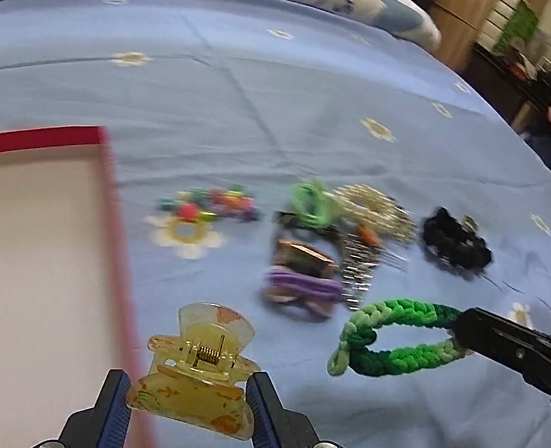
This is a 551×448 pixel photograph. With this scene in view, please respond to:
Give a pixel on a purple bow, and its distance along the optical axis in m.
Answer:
(303, 291), 0.227 m

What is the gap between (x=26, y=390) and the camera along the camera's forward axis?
13.7 cm

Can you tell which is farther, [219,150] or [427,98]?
[427,98]

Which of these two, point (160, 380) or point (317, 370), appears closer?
point (160, 380)

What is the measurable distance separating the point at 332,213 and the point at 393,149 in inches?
8.74

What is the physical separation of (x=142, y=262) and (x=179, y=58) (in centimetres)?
34.0

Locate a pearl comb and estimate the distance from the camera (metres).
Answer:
[373,210], 0.332 metres

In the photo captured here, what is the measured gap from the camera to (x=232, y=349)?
10.5cm

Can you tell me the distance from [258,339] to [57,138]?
21.8 cm

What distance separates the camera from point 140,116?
0.332 meters

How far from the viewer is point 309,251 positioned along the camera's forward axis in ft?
0.803

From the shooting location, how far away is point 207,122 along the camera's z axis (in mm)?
355

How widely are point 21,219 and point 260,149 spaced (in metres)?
0.220

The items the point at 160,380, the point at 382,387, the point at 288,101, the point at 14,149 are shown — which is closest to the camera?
the point at 160,380

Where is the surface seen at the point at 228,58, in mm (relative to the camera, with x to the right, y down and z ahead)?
(-54, -237, 488)

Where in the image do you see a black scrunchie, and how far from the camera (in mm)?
[453, 244], 315 mm

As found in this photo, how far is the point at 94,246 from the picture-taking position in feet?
0.700

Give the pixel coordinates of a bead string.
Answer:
(211,206)

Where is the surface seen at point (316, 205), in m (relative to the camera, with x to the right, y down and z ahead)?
(0.033, -0.015, 0.293)

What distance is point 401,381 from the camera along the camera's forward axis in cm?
21.5

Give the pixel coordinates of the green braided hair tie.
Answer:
[396, 334]

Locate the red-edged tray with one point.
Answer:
(109,228)

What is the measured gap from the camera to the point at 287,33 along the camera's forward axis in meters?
0.671
